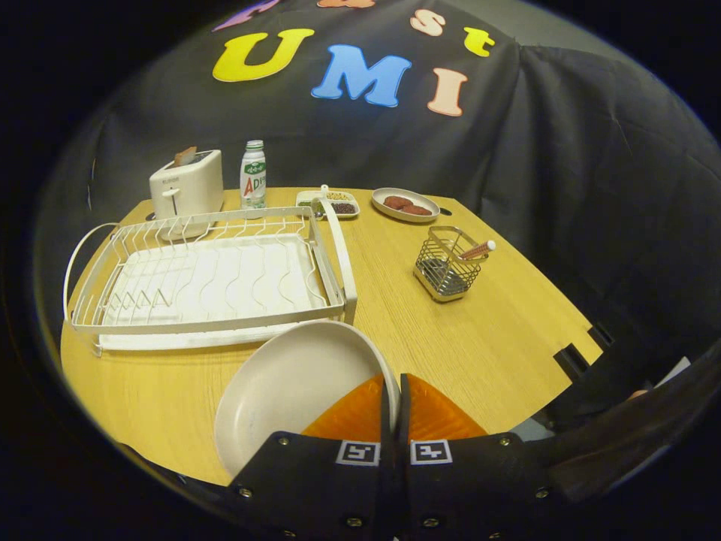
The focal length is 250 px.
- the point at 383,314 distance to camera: 34.6 cm
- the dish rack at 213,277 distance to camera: 33.1 cm
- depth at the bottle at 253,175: 41.9 cm
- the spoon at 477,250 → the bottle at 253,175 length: 42.7 cm
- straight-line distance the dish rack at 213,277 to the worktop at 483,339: 41.9 cm
